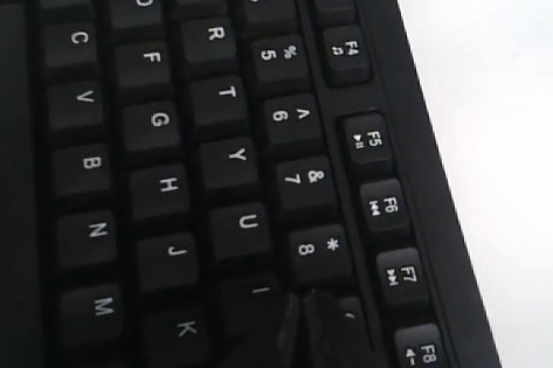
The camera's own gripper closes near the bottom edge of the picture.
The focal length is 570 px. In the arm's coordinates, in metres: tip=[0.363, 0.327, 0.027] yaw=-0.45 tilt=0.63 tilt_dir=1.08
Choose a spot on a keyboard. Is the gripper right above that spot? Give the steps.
Keyboard: at (198, 143)
Spot straight below the gripper: (294, 363)
Gap right in the picture ≈ -0.027 m
Gap up in the picture ≈ 0.057 m
Picture right, in the arm's axes = (cos(yaw), sin(yaw)) = (cos(-0.45), sin(-0.45)) = (0.900, -0.435)
Picture up, in the arm's axes = (-sin(yaw), cos(yaw)) = (0.435, 0.900)
Move = gap right · picture right + gap up · picture up = -0.027 · (0.900, -0.435) + 0.057 · (0.435, 0.900) = (0.000, 0.063) m
Goal = tip + move = (0.363, 0.327) + (0.000, 0.063) = (0.363, 0.390) m
Length of the move = √(0.000² + 0.063²) = 0.063 m
Lined up (within 0.02 m)? 0.063 ≥ 0.02, so no
